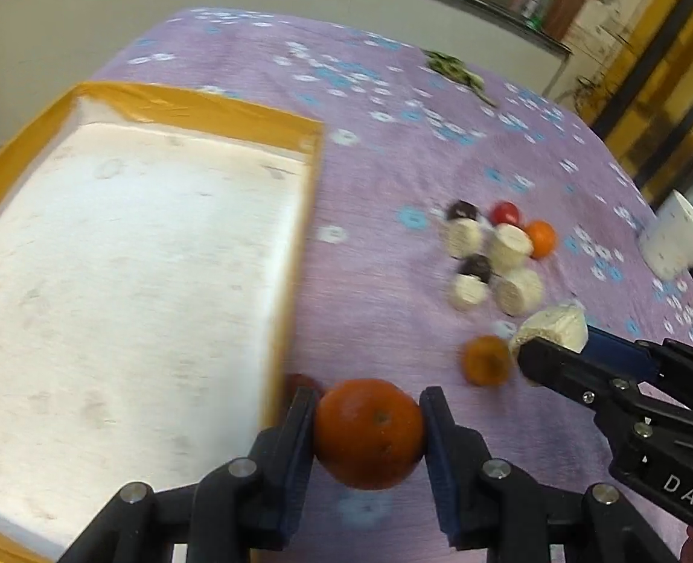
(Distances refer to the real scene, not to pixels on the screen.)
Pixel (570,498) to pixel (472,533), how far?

24mm

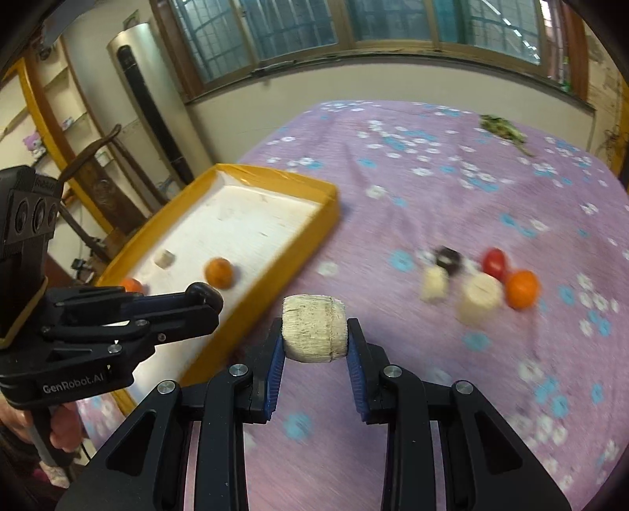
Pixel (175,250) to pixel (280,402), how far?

249mm

